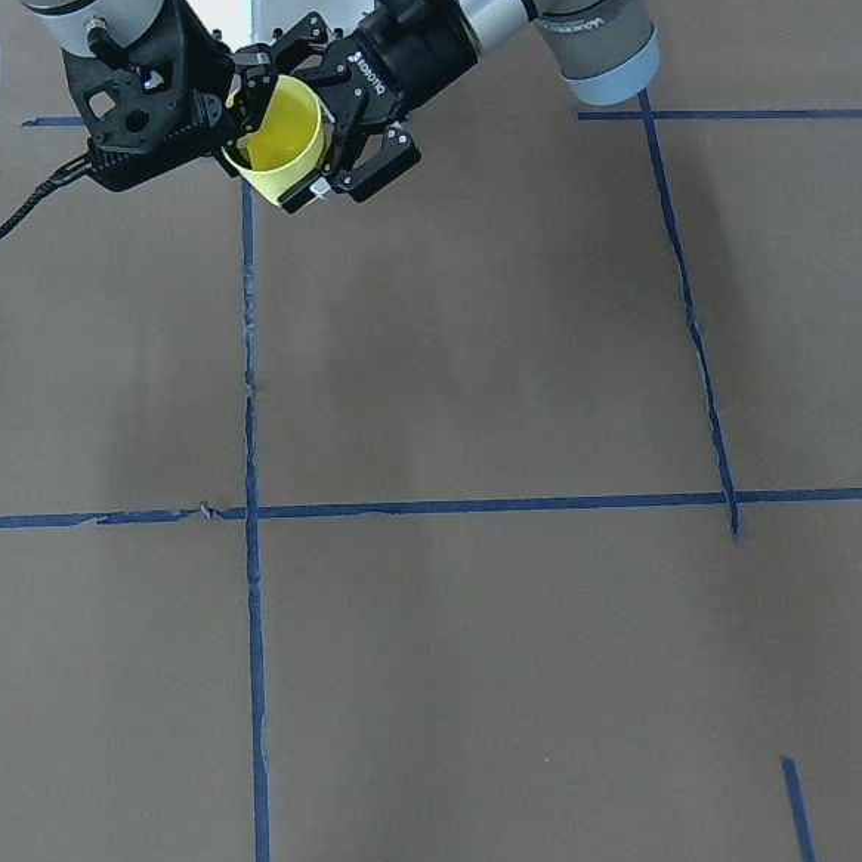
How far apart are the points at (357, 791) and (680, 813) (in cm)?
23.9
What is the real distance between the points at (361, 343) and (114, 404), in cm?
22.1
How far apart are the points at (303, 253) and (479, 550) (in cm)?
31.2
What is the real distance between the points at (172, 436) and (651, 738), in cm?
44.6
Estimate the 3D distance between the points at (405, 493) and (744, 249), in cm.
41.2
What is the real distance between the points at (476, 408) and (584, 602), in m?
0.184
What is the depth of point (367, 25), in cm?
72.0
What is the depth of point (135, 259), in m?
0.925
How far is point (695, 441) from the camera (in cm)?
87.9
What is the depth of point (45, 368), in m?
0.880
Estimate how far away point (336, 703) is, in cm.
77.7
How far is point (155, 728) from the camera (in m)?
0.763
